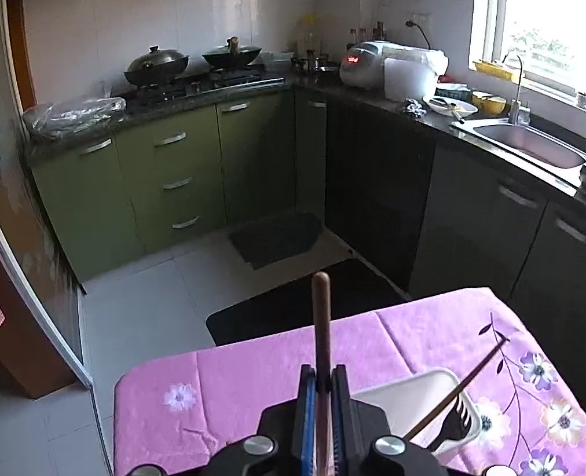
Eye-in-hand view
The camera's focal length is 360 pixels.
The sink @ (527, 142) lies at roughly 106.9 cm from the camera.
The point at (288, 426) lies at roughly 8.4 cm from the camera.
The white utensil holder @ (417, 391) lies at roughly 23.4 cm from the camera.
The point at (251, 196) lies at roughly 186.3 cm from the camera.
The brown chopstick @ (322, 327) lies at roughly 10.9 cm from the camera.
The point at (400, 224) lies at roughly 129.8 cm from the camera.
